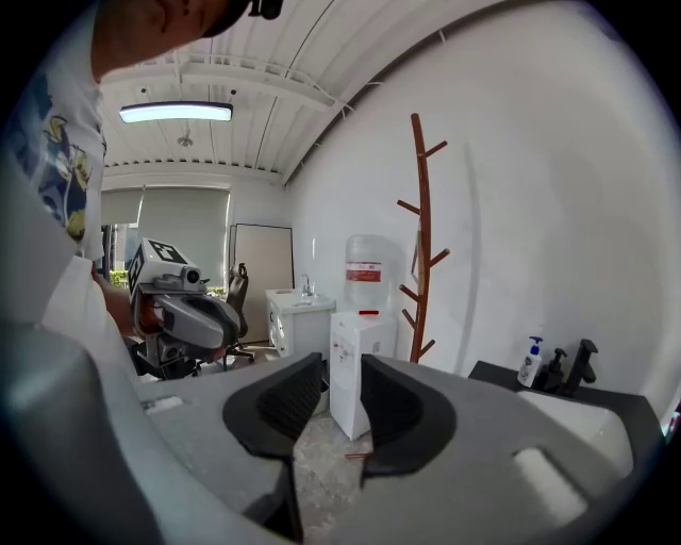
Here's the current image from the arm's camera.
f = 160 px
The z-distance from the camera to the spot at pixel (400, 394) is 6.4 cm.
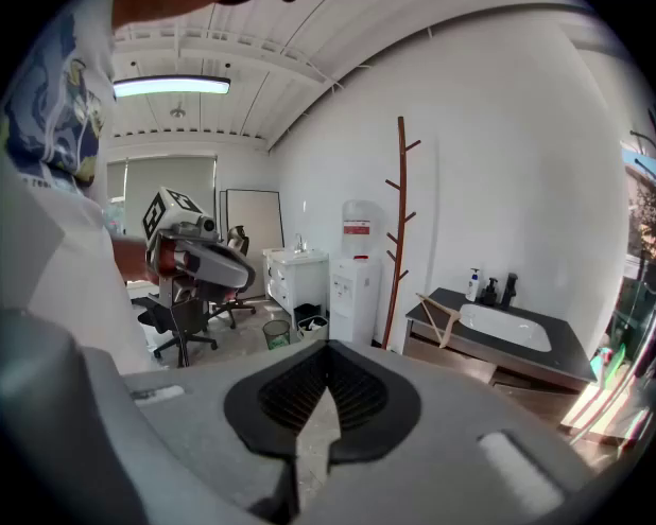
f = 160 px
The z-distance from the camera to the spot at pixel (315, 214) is 191.8 cm.
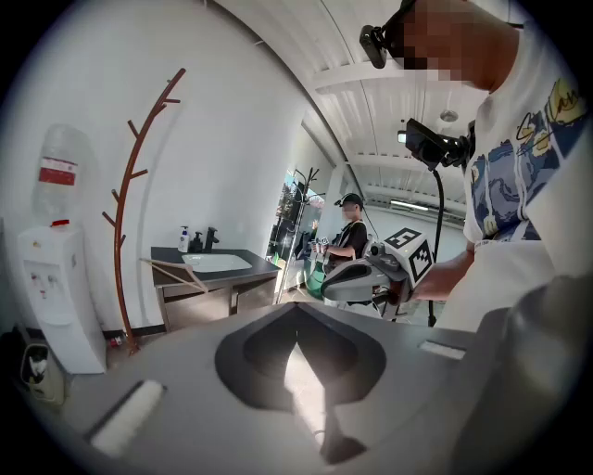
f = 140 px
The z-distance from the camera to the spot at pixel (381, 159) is 245.4 cm.
